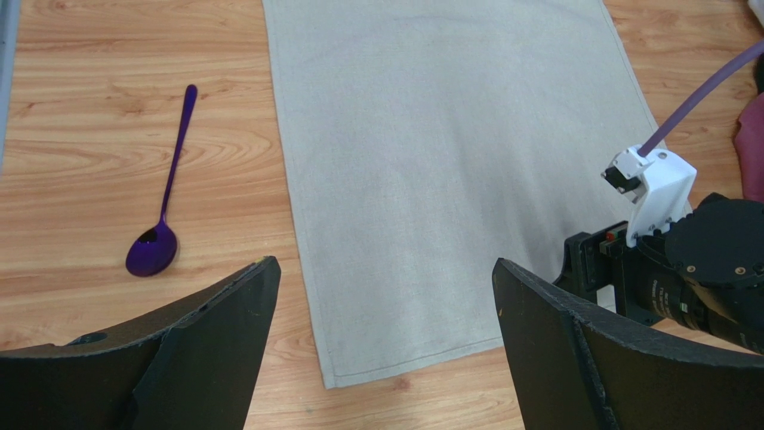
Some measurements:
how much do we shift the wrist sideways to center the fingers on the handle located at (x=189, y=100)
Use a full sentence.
Compared with the fingertips, the handle located at (x=189, y=100) sits off to the side by 214 millimeters to the left.
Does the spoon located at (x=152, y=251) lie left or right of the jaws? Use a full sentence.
In this image, the spoon located at (x=152, y=251) sits on the gripper's left.
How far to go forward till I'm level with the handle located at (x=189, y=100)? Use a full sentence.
The forward offset of the handle located at (x=189, y=100) from the gripper's fingertips along the tool axis is 278 millimeters.
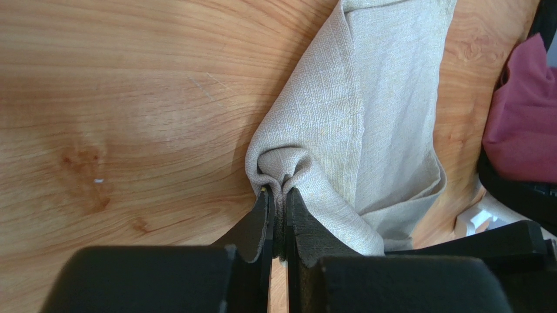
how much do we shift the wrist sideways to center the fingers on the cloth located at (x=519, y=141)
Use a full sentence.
Compared with the fingertips, the cloth located at (x=519, y=141) sits off to the side by 352 millimeters to the right.
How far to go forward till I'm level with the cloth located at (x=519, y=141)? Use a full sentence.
The forward offset of the cloth located at (x=519, y=141) from the gripper's fingertips along the tool axis is 208 millimeters.
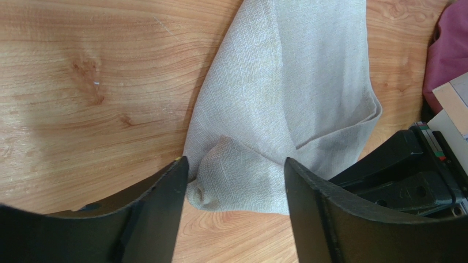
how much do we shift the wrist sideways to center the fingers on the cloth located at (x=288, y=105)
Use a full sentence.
Compared with the fingertips, the cloth located at (x=288, y=105) sits off to the side by 47 millimeters to the right.
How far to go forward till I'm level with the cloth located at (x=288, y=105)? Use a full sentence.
The forward offset of the cloth located at (x=288, y=105) from the gripper's fingertips along the tool axis is 81 millimeters.
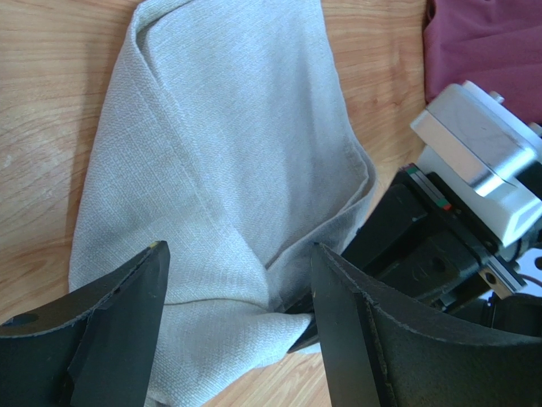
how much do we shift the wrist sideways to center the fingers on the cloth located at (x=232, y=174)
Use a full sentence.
Compared with the fingertips, the cloth located at (x=232, y=174) sits off to the side by 5 millimeters to the left.
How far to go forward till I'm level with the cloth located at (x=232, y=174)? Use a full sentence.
The forward offset of the cloth located at (x=232, y=174) from the gripper's fingertips along the tool axis is 66 millimeters.
